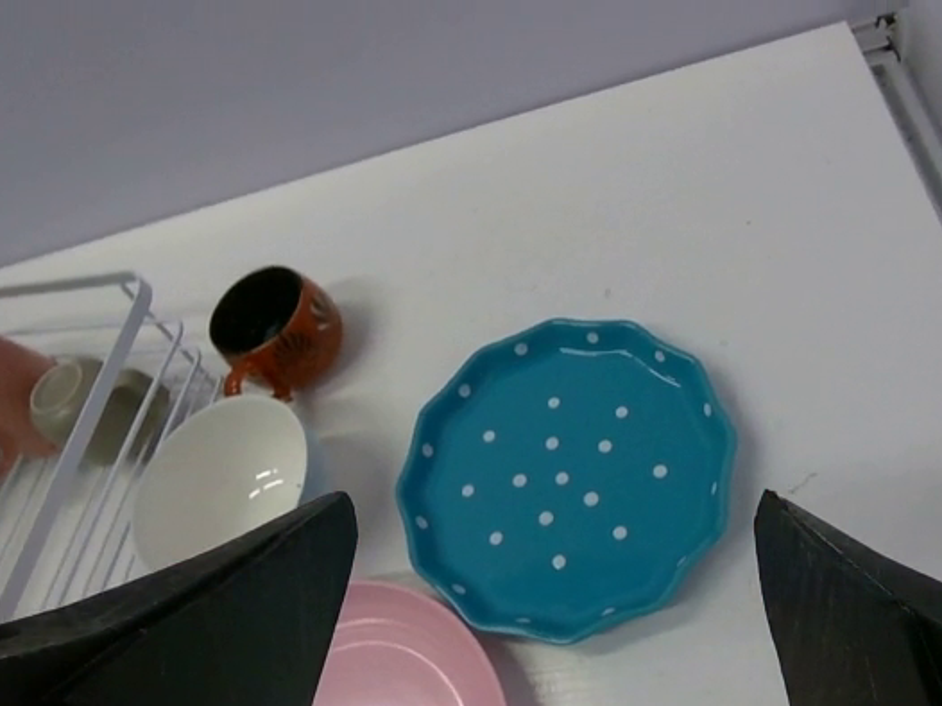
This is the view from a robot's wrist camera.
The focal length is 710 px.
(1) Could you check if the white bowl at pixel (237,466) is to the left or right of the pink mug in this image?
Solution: right
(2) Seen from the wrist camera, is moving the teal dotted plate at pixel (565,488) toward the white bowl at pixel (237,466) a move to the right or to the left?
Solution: left
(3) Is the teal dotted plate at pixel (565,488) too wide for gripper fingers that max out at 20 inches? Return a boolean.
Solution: false
